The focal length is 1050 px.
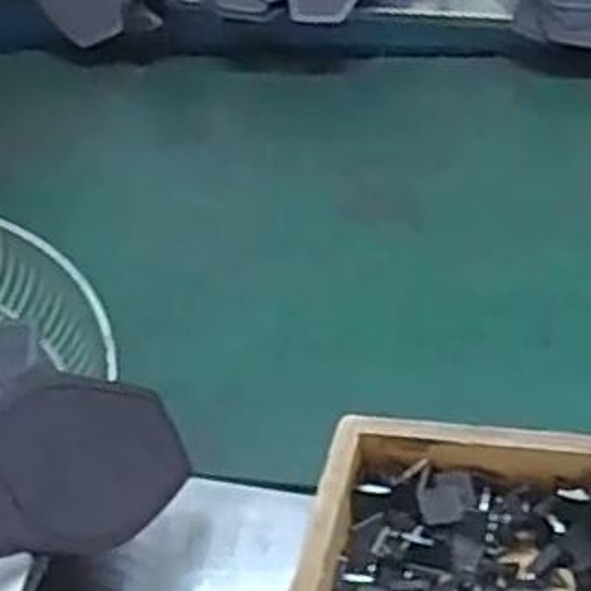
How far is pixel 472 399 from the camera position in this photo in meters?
0.702

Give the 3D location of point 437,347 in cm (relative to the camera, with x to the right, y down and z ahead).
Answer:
(10.0, 3.7, 73.5)

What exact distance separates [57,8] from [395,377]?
594 millimetres

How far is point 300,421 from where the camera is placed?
699 mm

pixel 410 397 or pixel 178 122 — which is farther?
pixel 178 122

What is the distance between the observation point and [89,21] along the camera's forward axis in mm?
1093

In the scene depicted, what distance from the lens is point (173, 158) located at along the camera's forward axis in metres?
0.966

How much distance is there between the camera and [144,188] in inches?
36.12

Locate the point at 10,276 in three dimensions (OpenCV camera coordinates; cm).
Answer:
(-18.3, -1.1, 70.0)

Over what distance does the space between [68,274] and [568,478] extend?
0.327 meters

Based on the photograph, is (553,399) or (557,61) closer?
(553,399)

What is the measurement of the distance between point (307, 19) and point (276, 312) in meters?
0.370

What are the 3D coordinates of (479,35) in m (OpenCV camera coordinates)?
(0.174, -0.241, 1.006)

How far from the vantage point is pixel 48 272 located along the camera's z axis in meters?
0.677

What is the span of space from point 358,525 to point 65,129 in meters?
0.617

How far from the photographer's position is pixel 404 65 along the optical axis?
102.5 cm

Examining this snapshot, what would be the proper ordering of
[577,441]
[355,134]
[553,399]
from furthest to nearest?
[355,134]
[553,399]
[577,441]

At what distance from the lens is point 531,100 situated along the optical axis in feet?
3.196

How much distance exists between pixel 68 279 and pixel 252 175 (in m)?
0.293

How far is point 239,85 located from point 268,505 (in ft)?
1.869

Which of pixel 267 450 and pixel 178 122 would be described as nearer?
pixel 267 450

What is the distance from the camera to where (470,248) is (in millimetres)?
798

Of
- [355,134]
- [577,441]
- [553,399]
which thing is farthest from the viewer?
[355,134]
